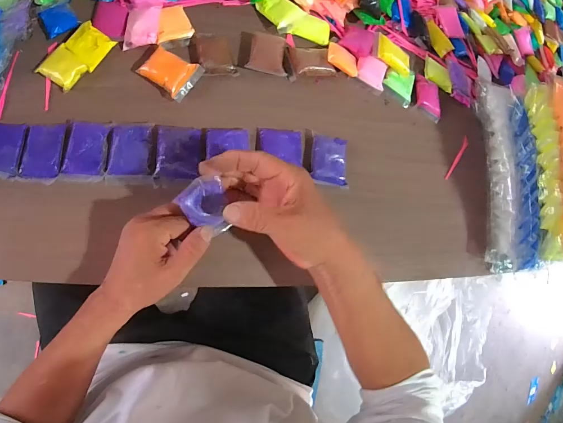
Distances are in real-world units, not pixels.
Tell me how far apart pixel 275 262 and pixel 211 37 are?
296 millimetres

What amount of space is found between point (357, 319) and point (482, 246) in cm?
32.6

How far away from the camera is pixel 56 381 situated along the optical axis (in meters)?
0.26

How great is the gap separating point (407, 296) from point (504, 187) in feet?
0.87

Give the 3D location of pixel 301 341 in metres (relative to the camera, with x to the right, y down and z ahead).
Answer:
(0.033, 0.180, 0.461)

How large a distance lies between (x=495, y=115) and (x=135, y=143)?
0.54m

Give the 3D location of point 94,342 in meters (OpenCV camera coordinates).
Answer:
(-0.178, 0.128, 0.282)

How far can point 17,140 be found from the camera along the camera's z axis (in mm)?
315

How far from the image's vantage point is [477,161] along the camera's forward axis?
54.7cm

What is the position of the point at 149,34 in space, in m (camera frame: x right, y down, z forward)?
(-0.153, -0.226, 0.370)

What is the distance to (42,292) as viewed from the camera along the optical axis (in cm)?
40.5

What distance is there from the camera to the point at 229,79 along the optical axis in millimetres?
412

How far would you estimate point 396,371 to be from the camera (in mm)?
340

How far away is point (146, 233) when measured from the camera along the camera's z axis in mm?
296

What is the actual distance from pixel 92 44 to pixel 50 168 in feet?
0.56

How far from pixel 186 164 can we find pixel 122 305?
0.17 m

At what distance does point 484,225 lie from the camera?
1.715 feet

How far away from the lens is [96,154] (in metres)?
0.35
